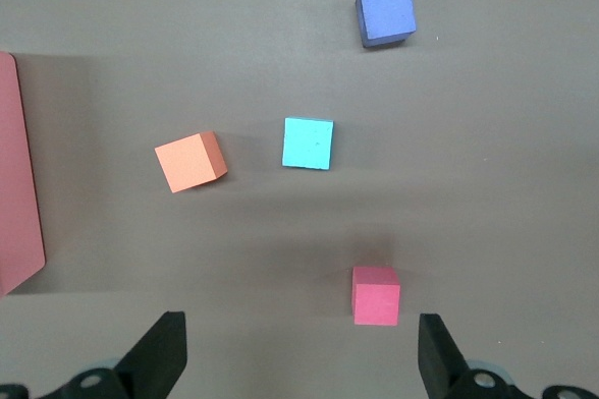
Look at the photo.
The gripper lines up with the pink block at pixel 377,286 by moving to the right.
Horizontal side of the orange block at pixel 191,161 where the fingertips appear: right
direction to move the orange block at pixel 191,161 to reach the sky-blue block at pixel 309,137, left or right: right
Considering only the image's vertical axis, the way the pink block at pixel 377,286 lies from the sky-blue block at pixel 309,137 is down.
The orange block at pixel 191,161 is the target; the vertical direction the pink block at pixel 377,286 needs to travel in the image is up.
